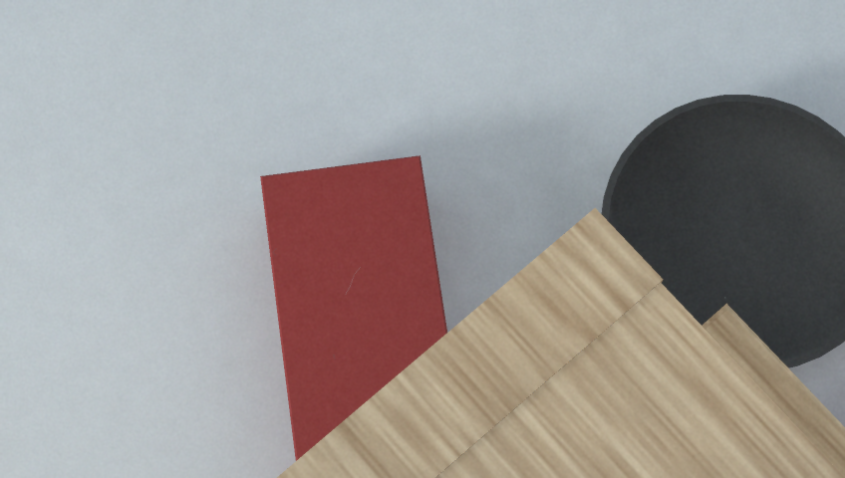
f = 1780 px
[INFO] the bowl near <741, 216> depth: 28 inches.
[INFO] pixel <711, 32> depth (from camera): 29 inches.
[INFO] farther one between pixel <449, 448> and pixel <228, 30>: Pixel <228, 30>.
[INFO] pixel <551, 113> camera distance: 29 inches.
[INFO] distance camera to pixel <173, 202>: 28 inches.
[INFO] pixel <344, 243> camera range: 27 inches.
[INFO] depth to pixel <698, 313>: 28 inches.
